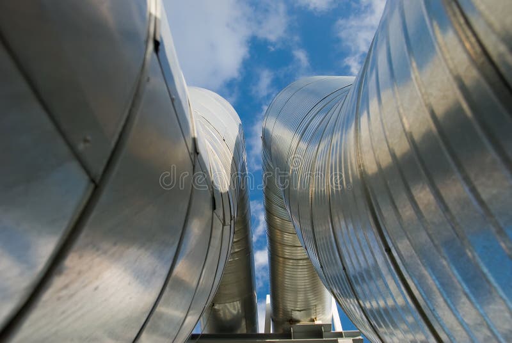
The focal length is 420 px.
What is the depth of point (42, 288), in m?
1.631
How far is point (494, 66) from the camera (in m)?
1.674
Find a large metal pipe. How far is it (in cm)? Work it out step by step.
Location: (240, 258)
Endpoints: (219, 96), (239, 333)
Apparent size = √((239 - 219)² + (333 - 96)²) = 238 px
Real size ≈ 270.0 cm
Depth = focal length × real size / apparent size = 420 × 270.0 / 238 = 476.5 cm
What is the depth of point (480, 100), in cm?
170.5
